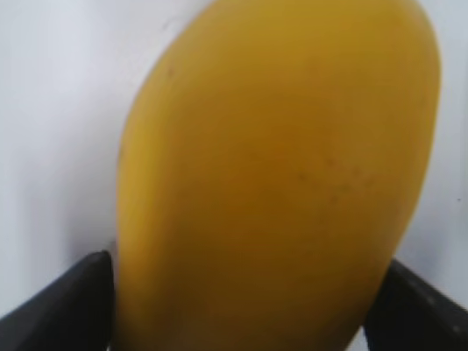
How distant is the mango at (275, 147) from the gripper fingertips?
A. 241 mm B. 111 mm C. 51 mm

C

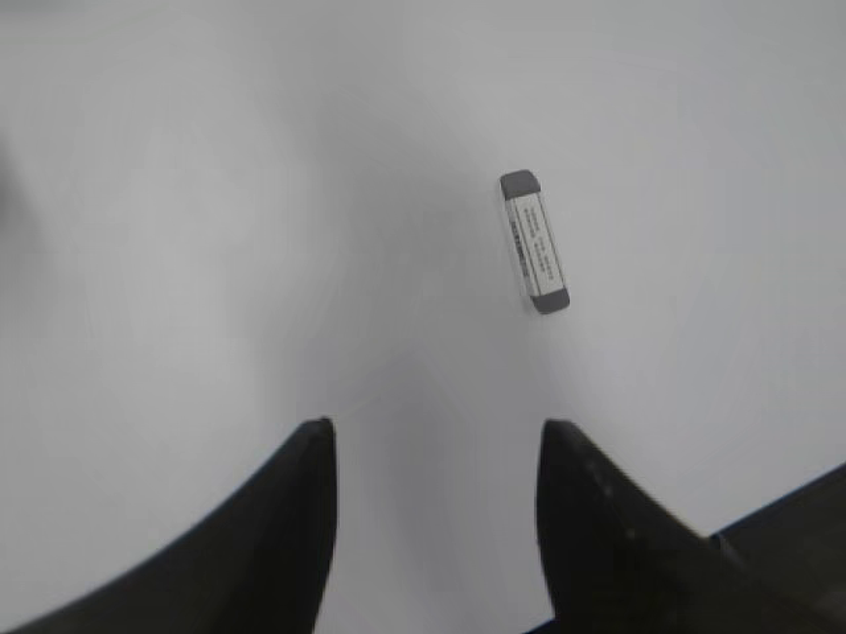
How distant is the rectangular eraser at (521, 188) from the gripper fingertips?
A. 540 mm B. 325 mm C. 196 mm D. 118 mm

C

